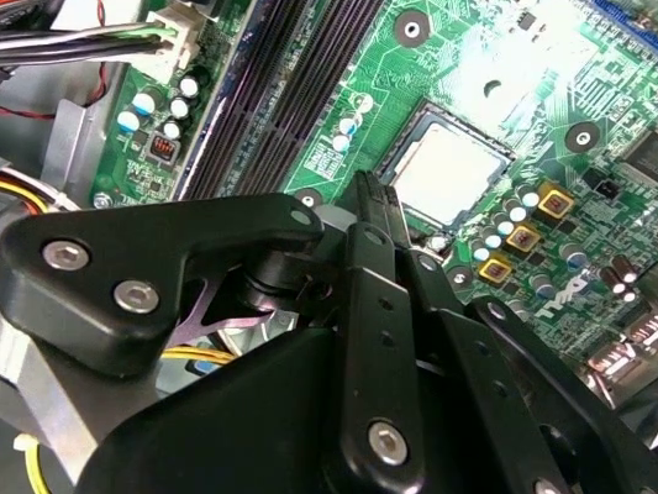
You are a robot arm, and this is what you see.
### What is the direct line distance between the surface at [173, 217] and the surface at [220, 385], in centimeters? No need to be exact. Digits only.
4

### What's the range from the camera to the surface at [322, 261], in centimeters? No need to be exact. Digits only.
11

### Is the surface at [220, 385] in front of the surface at [399, 133], as seen from the camera? Reply YES or NO.
YES.

### Tell me the distance from the camera to the surface at [543, 224]. Use centimeters. No need to be exact. Digits only.
20

### How far is the surface at [643, 161] from where the picture was taken, in centimeters? No need to be exact. Digits only.
18

### does the surface at [152, 268] exceed 9.9 centimeters in distance from the camera
Reply YES or NO.
NO.

### camera to the surface at [173, 217] distance pls
Use centimeters. No need to be exact. Digits only.
9

### Find the real distance, not the image one, between the surface at [322, 261] and the surface at [543, 224]. Use centimeters. No need to be exact. Digits only.
12

